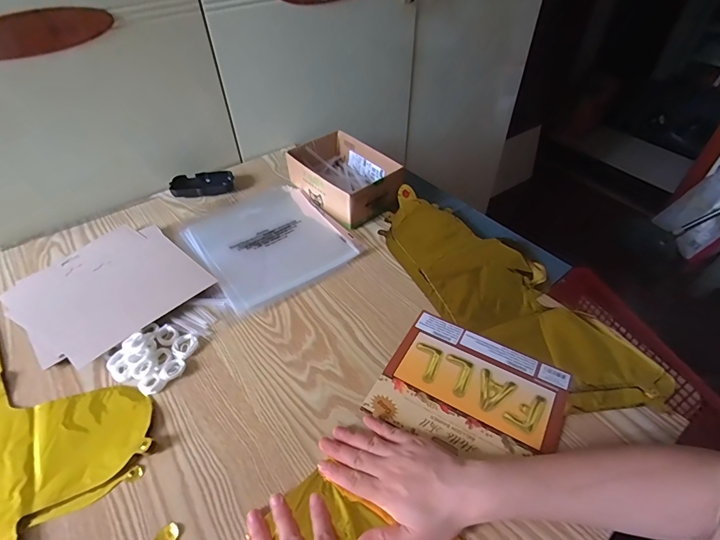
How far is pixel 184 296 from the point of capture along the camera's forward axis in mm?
551

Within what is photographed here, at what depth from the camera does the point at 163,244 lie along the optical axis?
0.62 m

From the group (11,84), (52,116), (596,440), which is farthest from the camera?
(52,116)

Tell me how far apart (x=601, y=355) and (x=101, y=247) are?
2.423 ft

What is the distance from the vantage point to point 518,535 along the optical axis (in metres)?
0.36

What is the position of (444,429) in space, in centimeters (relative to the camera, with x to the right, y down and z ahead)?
(9.1, 17.3, 42.4)

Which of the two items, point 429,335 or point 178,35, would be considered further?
point 178,35

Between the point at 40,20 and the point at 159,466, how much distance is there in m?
0.60

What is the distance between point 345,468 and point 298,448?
0.185 ft

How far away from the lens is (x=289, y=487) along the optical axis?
0.39m

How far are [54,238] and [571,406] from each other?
0.80 meters

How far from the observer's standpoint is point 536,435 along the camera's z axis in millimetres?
417

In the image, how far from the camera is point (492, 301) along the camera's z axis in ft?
1.81

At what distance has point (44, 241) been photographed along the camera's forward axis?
64.8 centimetres

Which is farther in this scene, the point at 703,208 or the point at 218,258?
the point at 703,208

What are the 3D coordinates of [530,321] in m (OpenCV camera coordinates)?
(0.234, 0.071, 0.538)

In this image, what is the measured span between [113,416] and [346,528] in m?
0.28

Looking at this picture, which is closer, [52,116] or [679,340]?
[52,116]

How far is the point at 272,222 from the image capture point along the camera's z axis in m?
0.67

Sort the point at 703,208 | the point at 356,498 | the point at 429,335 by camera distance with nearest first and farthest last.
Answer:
the point at 356,498 → the point at 429,335 → the point at 703,208

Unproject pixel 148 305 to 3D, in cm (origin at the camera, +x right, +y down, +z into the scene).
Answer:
(-29.2, 4.9, 54.1)

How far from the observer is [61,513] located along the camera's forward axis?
0.37 m

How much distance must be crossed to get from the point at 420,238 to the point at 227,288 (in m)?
0.31
